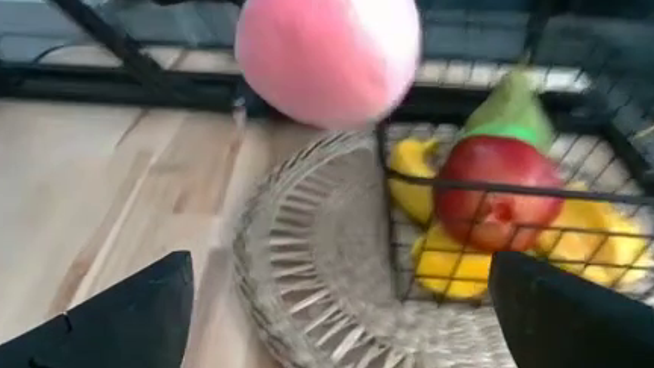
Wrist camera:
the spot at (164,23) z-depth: 79 centimeters
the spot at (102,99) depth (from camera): 56 centimeters
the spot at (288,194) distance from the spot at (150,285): 37 centimeters
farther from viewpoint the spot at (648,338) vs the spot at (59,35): the spot at (59,35)
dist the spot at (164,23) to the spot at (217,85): 29 centimeters
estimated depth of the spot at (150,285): 8 centimeters
